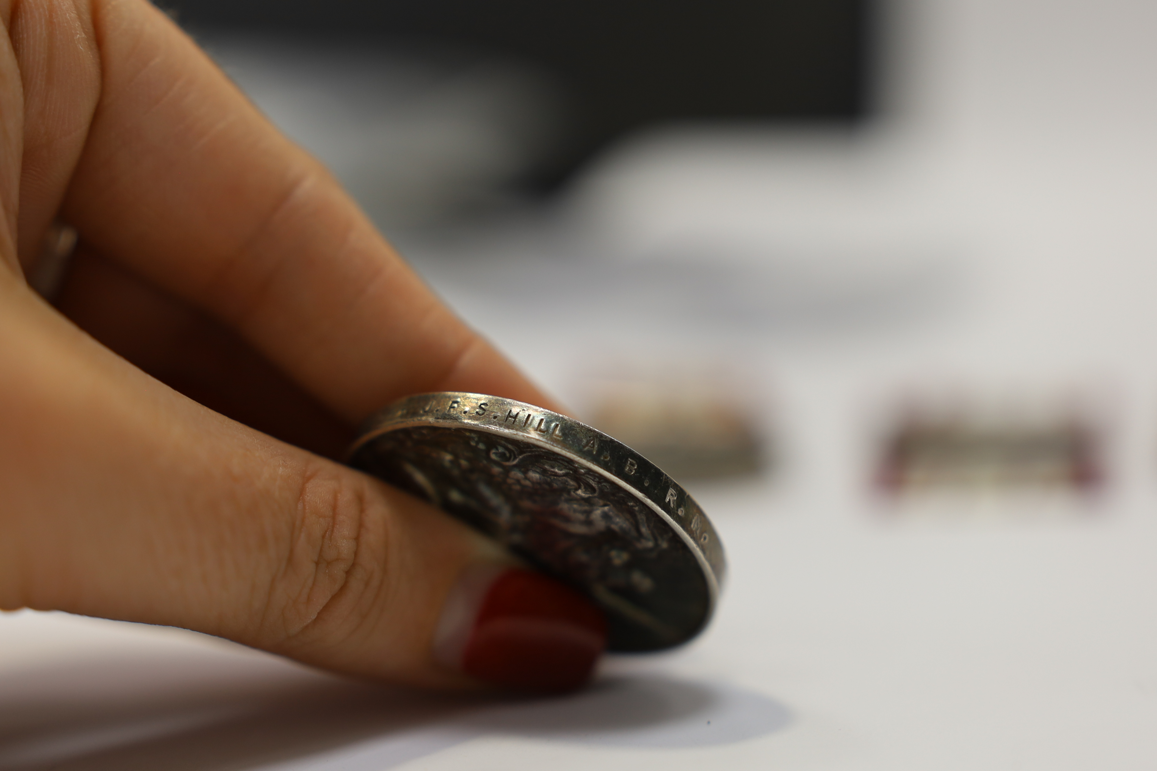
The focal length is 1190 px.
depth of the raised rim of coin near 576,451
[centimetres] 9.9
